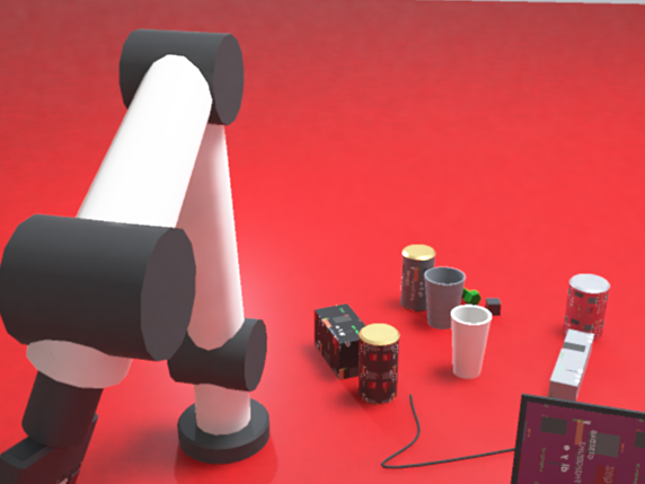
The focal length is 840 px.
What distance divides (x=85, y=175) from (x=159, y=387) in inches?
45.24

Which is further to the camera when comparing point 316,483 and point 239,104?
point 316,483

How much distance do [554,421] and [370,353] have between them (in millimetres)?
367

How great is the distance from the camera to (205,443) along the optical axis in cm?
124.7

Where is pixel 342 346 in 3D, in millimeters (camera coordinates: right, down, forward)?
(34, 179, 1434)

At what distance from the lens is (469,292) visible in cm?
169.1

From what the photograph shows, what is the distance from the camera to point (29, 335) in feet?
2.170

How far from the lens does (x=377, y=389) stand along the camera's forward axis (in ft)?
4.514

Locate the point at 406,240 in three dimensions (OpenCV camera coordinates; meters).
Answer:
(0.200, -0.003, 2.005)

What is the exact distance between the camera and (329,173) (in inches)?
96.36

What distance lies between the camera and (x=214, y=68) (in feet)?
3.205

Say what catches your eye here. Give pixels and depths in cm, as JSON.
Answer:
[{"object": "can", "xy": [415, 275], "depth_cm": 164.8}, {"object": "box", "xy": [338, 339], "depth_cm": 144.1}]

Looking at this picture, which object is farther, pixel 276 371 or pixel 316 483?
pixel 276 371

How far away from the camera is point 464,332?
4.652ft

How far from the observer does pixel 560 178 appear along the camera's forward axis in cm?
240.0

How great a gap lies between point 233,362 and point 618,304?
35.29 inches

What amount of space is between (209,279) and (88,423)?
44.3 cm
